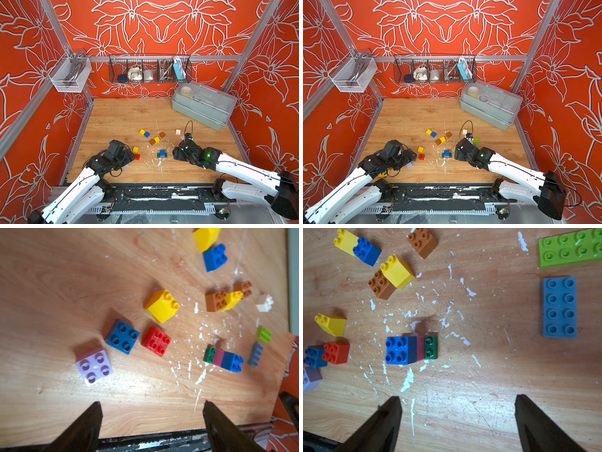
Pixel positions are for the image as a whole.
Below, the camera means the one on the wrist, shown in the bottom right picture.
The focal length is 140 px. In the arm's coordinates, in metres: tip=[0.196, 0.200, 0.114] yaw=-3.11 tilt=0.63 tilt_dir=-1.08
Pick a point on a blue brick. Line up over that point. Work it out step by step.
Blue brick: pixel (397, 349)
Where the gripper would land: (481, 369)
Offset right in the picture ≈ -0.096 m
Offset up in the picture ≈ 0.025 m
Picture right, in the arm's axes = (cos(yaw), sin(yaw)) = (cos(-3.11), sin(-3.11)) = (-1.000, -0.032)
Picture up, in the arm's axes = (-sin(yaw), cos(yaw)) = (0.032, -1.000)
Move = offset right * picture right + offset up * picture up = -0.096 * (-1.000, -0.032) + 0.025 * (0.032, -1.000) = (0.097, -0.022) m
Goal = tip + move = (0.196, 0.200) + (0.097, -0.022) = (0.293, 0.178) m
Length of the move = sqrt(0.097^2 + (-0.022)^2) = 0.099 m
Lined up before the move (within 0.02 m)? 0.099 >= 0.02, so no
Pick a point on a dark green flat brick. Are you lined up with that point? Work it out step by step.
Dark green flat brick: pixel (431, 347)
Where the gripper would land: (481, 369)
Offset right in the picture ≈ -0.071 m
Offset up in the picture ≈ 0.025 m
Picture right, in the arm's axes = (cos(yaw), sin(yaw)) = (cos(-3.11), sin(-3.11)) = (-1.000, -0.032)
Picture up, in the arm's axes = (-sin(yaw), cos(yaw)) = (0.032, -1.000)
Move = offset right * picture right + offset up * picture up = -0.071 * (-1.000, -0.032) + 0.025 * (0.032, -1.000) = (0.072, -0.023) m
Goal = tip + move = (0.196, 0.200) + (0.072, -0.023) = (0.268, 0.177) m
Length of the move = sqrt(0.072^2 + (-0.023)^2) = 0.076 m
Lined up (within 0.02 m)? 0.076 >= 0.02, so no
